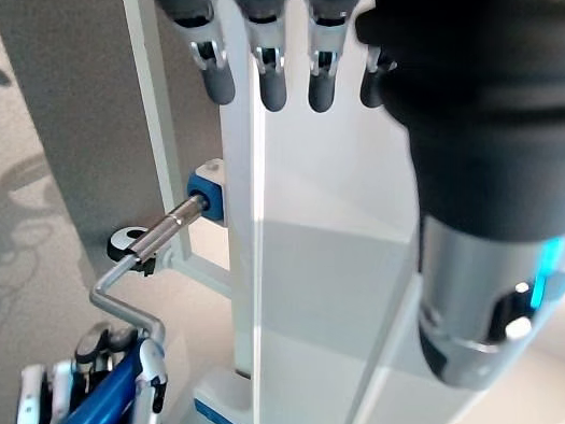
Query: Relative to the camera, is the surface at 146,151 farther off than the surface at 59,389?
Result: Yes.
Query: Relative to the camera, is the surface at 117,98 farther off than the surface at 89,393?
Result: Yes.
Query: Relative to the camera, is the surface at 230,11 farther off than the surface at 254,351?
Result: No.
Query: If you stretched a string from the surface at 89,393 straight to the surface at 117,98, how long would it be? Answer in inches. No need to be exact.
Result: 20 in.
